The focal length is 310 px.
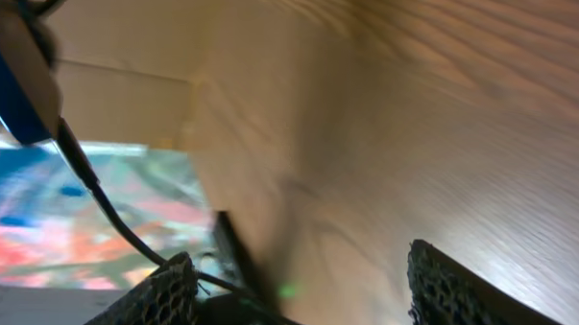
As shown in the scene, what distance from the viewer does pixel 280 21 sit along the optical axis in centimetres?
47.1

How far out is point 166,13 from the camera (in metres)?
0.711

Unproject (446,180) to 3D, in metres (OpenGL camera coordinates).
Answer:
(0.127, -0.015, -0.251)

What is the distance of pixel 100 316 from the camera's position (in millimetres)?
62

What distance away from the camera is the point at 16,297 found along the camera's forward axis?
1.009 ft

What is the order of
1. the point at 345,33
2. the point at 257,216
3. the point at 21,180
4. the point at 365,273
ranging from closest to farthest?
the point at 365,273
the point at 345,33
the point at 257,216
the point at 21,180

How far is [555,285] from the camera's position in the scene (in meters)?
0.191

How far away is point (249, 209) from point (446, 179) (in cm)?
35.7

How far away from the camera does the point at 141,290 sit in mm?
70

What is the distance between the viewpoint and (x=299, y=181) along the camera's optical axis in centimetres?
41.9

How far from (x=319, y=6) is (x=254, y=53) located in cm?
17.8

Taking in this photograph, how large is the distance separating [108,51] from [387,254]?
0.734m

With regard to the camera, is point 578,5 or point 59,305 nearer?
point 578,5

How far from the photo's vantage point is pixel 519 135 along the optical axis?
0.208 m

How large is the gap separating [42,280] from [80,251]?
0.140m

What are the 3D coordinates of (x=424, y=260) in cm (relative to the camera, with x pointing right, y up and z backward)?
(3.6, -2.6, -8.3)

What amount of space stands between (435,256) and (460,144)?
0.192 meters

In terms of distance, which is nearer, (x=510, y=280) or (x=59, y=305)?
(x=510, y=280)

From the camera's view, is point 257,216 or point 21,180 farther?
point 21,180

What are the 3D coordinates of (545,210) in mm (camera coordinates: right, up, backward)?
(163, -31, -195)

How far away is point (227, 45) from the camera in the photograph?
25.64 inches

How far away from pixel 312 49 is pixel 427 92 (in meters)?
0.186

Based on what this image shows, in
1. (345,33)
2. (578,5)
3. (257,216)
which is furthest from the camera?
(257,216)
